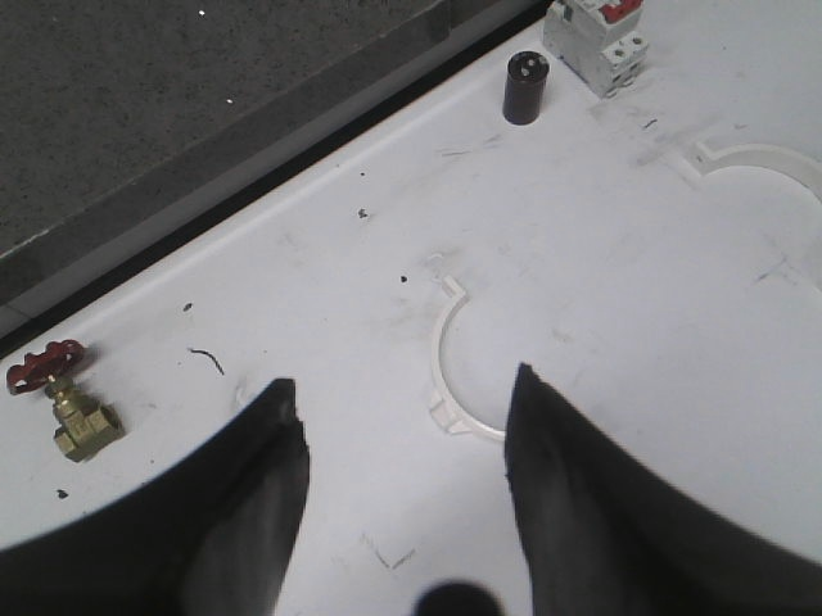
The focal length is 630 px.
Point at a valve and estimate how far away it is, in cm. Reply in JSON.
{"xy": [90, 424], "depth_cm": 41.0}
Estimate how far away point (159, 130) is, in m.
0.406
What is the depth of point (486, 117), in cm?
51.2
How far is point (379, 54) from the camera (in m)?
0.439
